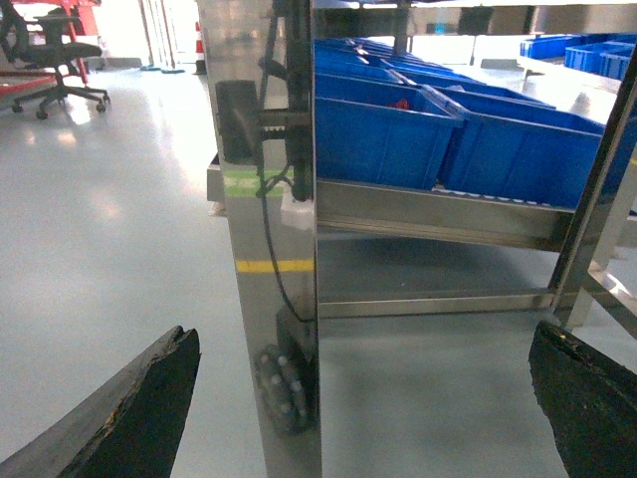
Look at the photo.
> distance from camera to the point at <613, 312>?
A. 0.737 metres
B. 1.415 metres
A.
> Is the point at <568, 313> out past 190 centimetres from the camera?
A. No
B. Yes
A.
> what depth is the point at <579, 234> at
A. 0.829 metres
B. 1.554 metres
A.
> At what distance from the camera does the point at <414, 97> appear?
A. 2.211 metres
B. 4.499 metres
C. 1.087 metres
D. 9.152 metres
C.
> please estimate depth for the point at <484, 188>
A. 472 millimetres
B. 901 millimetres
B.
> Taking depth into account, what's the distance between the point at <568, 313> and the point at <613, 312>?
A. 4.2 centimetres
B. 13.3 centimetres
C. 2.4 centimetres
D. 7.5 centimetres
B.
